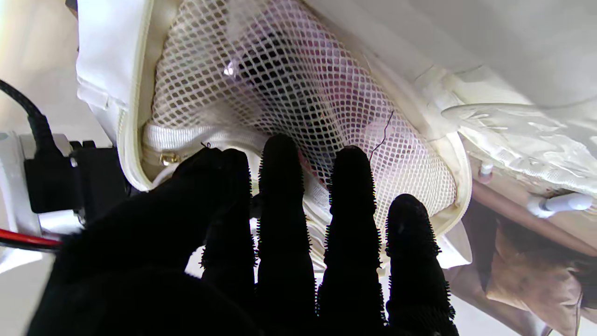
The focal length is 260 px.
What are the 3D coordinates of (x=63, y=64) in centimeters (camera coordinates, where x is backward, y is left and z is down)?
(-66.3, 60.3, -29.6)

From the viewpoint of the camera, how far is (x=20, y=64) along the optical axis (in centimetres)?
67.7

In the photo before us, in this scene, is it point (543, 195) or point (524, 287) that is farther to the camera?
point (524, 287)

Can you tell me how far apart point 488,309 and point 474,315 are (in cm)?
3.0

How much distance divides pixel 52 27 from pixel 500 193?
1.15m

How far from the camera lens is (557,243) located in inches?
19.17

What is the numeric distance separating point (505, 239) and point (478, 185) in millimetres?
117

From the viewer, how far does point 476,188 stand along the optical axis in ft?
1.66

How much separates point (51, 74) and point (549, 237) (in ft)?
3.99

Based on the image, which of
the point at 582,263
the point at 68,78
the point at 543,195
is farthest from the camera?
the point at 68,78

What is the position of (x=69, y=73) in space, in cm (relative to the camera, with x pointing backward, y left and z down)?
(-65.9, 58.1, -26.9)

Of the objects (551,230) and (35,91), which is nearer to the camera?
(551,230)

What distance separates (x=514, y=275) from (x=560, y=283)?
0.283 feet

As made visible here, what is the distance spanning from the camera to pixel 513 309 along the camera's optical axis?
0.50 m

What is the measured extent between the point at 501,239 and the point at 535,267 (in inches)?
3.24

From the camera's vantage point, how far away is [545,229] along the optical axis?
0.49 metres

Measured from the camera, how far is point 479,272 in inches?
19.87

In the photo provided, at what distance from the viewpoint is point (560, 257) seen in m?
0.49

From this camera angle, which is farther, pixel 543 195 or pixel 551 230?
pixel 551 230

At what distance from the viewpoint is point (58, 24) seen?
0.67 meters

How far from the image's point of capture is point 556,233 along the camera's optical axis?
19.08 inches

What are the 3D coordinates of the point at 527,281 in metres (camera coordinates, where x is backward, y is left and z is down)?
(-0.493, -0.465, 0.206)

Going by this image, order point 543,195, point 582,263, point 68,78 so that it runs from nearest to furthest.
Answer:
point 543,195
point 582,263
point 68,78
